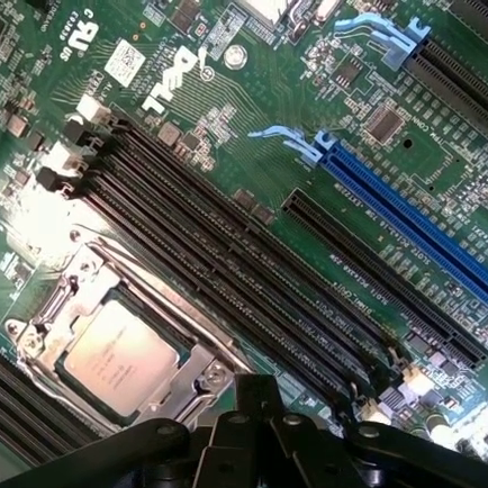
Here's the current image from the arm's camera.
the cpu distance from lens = 18.5 centimetres
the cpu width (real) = 3.8 centimetres
